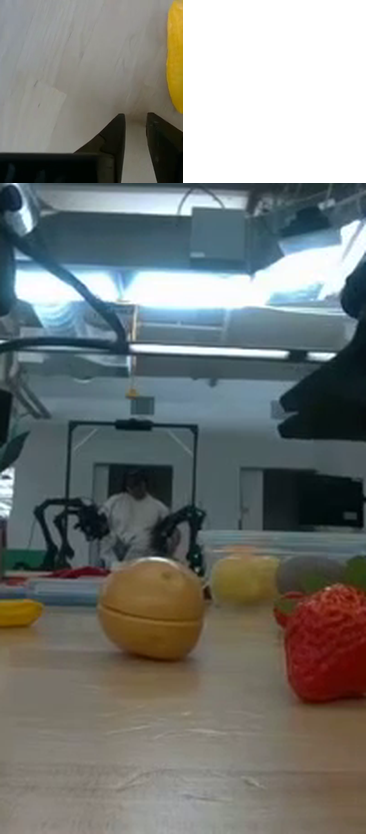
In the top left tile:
Not the pixel distance, the real one: how far is the spot at pixel (x=35, y=148) from the yellow toy banana at (x=180, y=56)?
Options: 4.4 inches | 2.4 inches

4.4 inches

Who's farther from the camera here, the yellow toy banana at (x=180, y=56) or the spot at pixel (x=35, y=148)?
Options: the yellow toy banana at (x=180, y=56) | the spot at pixel (x=35, y=148)

the spot at pixel (x=35, y=148)

The spot at pixel (x=60, y=53) closer than 6.2 inches to the lens?
Options: No | Yes

Yes

The spot at pixel (x=170, y=34) or the spot at pixel (x=89, y=97): which one is nearer the camera?
Options: the spot at pixel (x=170, y=34) | the spot at pixel (x=89, y=97)

the spot at pixel (x=170, y=34)

Depth of the spot at pixel (x=96, y=29) from the viewer?
Options: 7.5 inches | 23.6 inches | 4.2 inches | 13.3 inches

4.2 inches

Can you tell how far the spot at pixel (x=136, y=49) is from the camera?
Options: 3.9 inches | 1.8 inches

3.9 inches

Estimate depth: the spot at pixel (x=84, y=73).
Options: 7.4 inches | 12.6 inches | 4.3 inches

4.3 inches

